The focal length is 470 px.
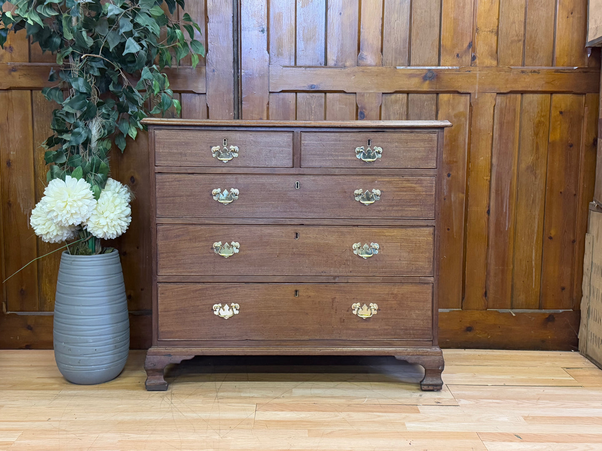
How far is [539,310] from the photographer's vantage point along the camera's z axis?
2262 millimetres

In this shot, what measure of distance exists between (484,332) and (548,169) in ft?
2.74

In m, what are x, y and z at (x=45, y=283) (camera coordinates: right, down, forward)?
(-1.21, 0.28, 2.20)

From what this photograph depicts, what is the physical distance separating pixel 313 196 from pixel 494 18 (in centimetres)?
127

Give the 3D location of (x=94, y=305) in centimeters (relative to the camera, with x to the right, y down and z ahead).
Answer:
(-80, 31, 180)

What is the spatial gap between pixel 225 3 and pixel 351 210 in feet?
3.76

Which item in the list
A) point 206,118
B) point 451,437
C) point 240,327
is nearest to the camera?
point 451,437

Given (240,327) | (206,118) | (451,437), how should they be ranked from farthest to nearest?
1. (206,118)
2. (240,327)
3. (451,437)

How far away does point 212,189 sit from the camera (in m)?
1.71

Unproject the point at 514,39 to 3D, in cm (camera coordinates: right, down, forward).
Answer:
(99, -86, 215)

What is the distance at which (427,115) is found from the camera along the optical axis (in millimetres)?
2162

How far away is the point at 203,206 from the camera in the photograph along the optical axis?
1717mm

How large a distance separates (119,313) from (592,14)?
7.94 ft

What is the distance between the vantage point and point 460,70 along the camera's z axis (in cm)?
214

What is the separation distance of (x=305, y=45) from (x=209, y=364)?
1499mm

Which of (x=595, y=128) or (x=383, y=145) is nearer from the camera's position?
(x=383, y=145)

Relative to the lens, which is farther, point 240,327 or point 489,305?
point 489,305

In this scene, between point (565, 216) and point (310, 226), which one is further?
point (565, 216)

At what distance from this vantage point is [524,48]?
2148mm

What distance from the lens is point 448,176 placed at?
220 cm

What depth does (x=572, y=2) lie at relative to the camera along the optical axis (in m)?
2.13

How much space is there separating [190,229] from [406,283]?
32.9 inches

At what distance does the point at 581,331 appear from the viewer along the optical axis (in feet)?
7.29
